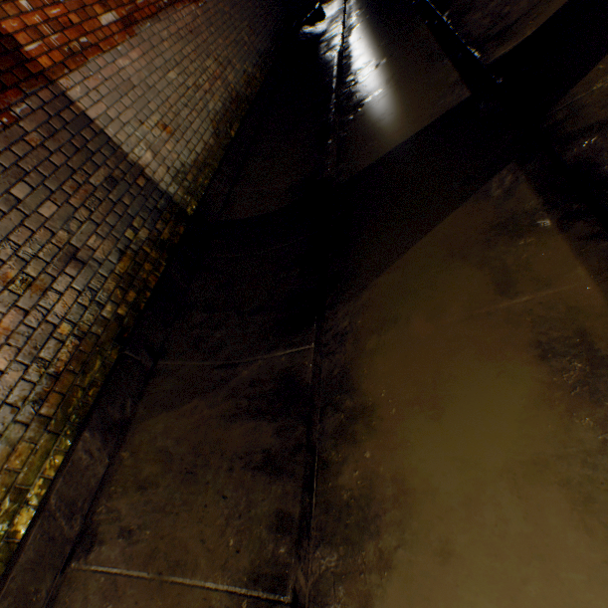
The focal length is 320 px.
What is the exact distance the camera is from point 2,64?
2462 mm

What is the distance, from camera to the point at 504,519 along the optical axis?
1.20 meters

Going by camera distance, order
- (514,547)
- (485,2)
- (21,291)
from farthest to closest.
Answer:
(485,2) > (21,291) > (514,547)

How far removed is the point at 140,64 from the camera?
3729 millimetres

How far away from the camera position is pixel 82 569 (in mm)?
1791

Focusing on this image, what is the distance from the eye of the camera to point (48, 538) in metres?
1.83

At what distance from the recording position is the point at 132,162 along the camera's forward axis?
3220 millimetres

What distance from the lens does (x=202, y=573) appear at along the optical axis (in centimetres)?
164

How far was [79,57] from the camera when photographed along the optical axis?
3056 mm

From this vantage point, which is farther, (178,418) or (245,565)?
(178,418)

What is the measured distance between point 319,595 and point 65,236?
9.34 ft

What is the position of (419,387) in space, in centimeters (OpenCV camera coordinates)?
(61, 44, 168)

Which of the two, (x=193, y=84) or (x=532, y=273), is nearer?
(x=532, y=273)

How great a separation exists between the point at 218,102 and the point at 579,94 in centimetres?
458

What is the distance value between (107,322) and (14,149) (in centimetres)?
143

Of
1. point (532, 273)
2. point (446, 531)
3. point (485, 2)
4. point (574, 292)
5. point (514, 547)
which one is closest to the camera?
point (514, 547)

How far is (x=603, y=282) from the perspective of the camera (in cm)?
143

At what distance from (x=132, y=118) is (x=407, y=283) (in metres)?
3.37

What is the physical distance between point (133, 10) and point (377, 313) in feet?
15.9

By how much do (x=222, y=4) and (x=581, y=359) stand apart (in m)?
8.11

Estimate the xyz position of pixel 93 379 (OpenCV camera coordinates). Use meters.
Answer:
(-1.54, 0.55, 2.35)

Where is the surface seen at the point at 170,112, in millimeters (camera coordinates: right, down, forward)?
(-1643, -2361, 3910)

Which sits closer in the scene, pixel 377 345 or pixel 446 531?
pixel 446 531
